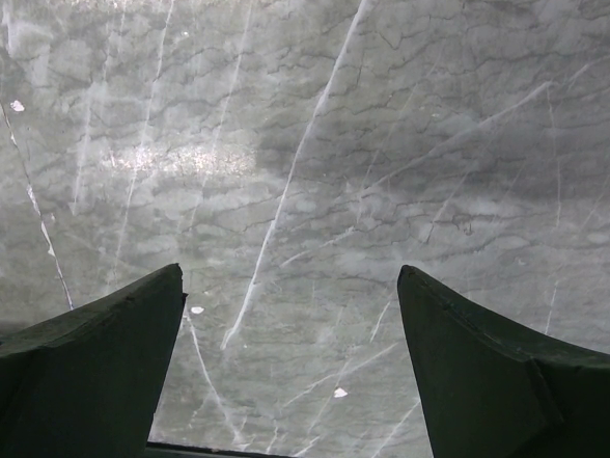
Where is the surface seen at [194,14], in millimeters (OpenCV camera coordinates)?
(-47, -91, 171)

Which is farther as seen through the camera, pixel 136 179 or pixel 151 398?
pixel 136 179

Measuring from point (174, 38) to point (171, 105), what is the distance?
0.096 feet

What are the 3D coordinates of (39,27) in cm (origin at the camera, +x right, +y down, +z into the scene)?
(-12.0, -9.1, 18.1)

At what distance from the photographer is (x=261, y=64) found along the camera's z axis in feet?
0.583

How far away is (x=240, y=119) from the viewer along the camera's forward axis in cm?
19.0

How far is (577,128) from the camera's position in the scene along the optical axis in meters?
0.174

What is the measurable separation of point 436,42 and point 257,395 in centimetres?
23.5

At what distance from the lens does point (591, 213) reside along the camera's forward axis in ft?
0.626

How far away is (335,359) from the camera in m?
0.253

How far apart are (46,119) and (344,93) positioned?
0.149 m

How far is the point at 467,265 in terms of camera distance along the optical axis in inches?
8.32

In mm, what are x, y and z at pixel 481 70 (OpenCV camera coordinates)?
(74, -66, 168)

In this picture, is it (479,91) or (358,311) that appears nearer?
(479,91)

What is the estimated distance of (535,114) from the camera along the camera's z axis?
0.174 metres

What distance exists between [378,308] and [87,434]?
170 mm

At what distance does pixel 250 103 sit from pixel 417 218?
0.098m

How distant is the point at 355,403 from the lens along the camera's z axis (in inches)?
10.58

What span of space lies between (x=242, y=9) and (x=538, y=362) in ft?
0.546

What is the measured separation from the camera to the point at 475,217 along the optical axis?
0.651 feet

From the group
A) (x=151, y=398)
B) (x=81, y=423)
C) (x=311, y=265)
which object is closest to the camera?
(x=81, y=423)

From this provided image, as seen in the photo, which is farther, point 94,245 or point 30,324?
point 30,324

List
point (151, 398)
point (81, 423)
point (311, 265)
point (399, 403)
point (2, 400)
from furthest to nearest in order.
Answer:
1. point (399, 403)
2. point (311, 265)
3. point (151, 398)
4. point (81, 423)
5. point (2, 400)
